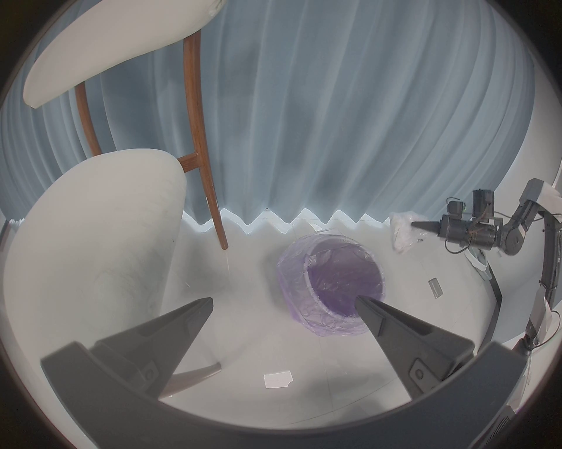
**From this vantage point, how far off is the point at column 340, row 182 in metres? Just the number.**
0.570

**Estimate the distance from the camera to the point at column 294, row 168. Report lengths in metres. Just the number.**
0.495

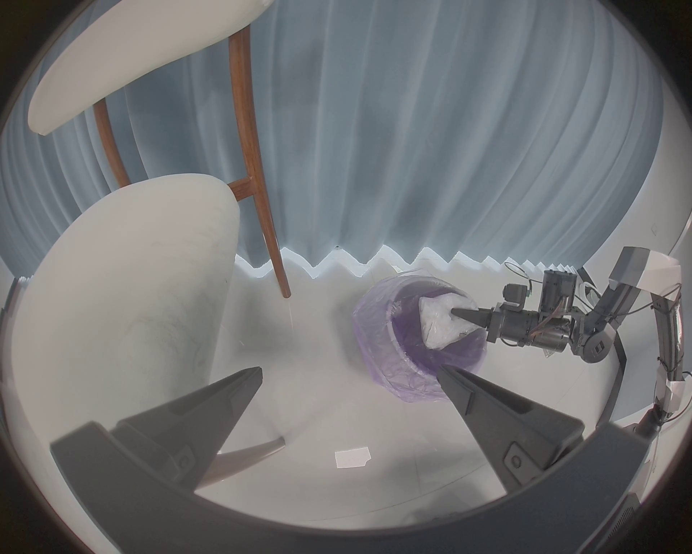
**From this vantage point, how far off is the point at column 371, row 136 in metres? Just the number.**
0.375

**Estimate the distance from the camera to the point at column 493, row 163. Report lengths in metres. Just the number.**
0.433

